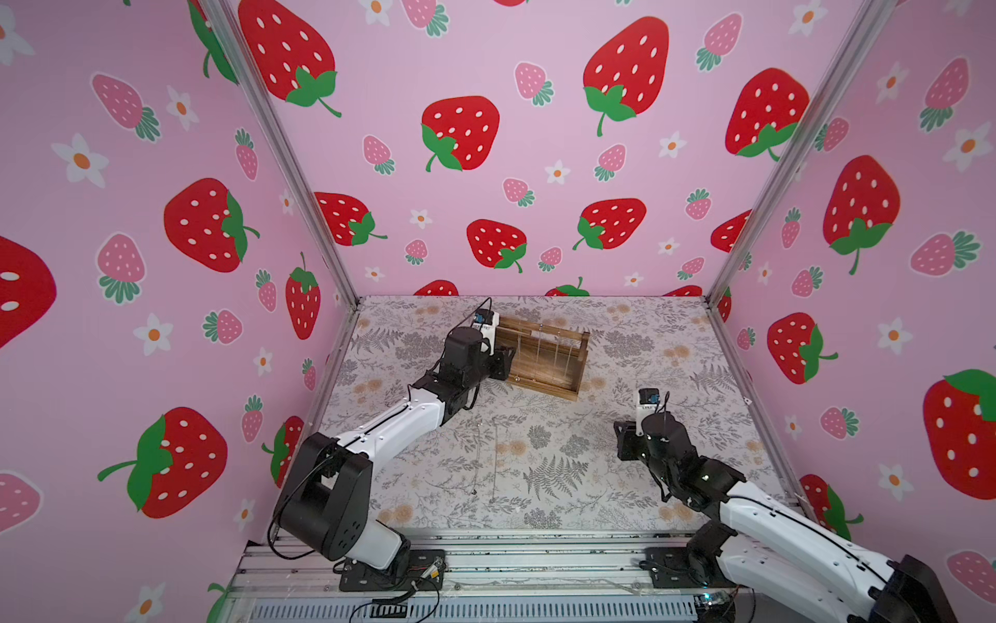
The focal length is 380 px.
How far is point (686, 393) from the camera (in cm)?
101.9
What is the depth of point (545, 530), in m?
0.809
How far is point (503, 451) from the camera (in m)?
0.918
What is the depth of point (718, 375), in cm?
105.7
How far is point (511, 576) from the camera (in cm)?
75.2
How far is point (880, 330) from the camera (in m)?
0.693
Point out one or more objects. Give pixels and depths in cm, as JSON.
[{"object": "aluminium base rail", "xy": [553, 574], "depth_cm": 75.3}]
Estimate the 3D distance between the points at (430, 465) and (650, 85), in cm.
97.7
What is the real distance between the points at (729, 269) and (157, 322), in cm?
135.6
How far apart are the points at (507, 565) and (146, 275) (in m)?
0.802
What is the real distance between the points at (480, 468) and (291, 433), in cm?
48.2
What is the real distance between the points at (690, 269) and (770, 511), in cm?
82.8
